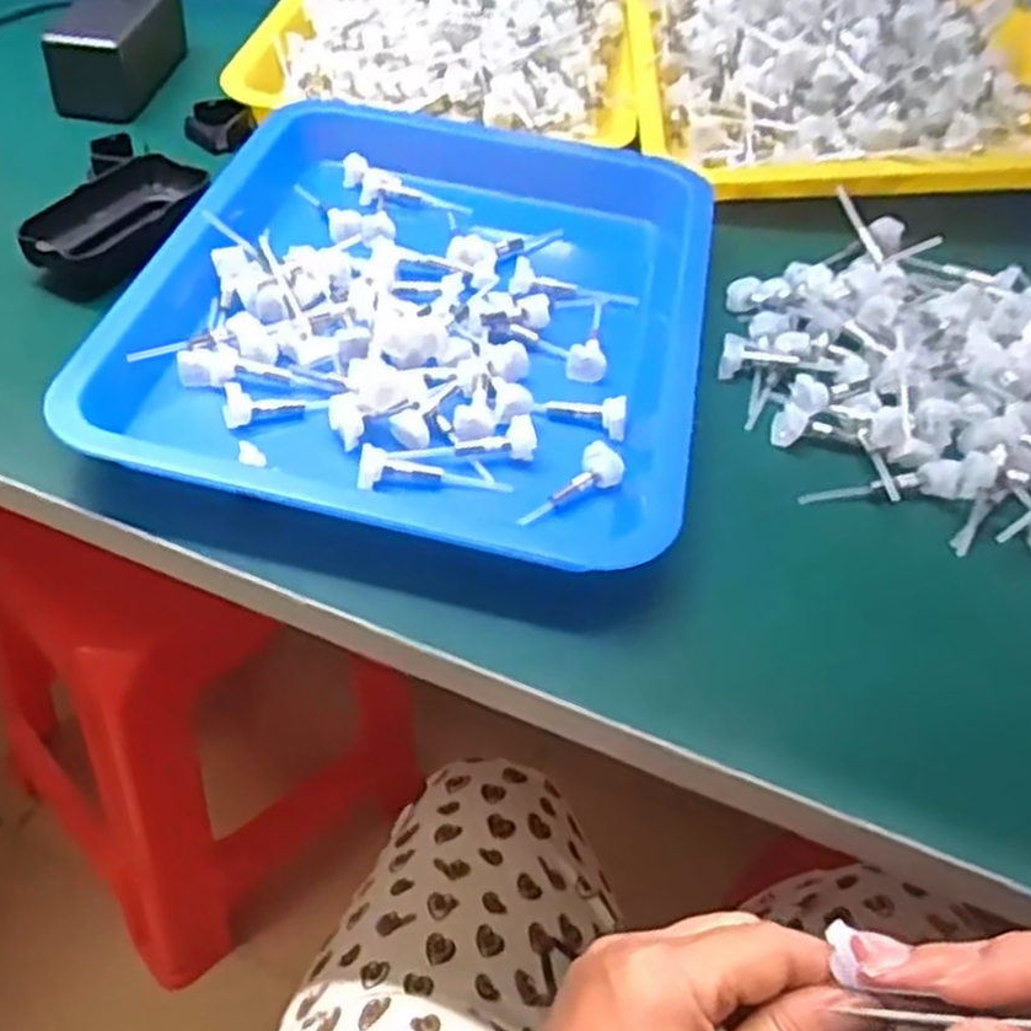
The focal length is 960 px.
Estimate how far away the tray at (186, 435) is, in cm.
47.7
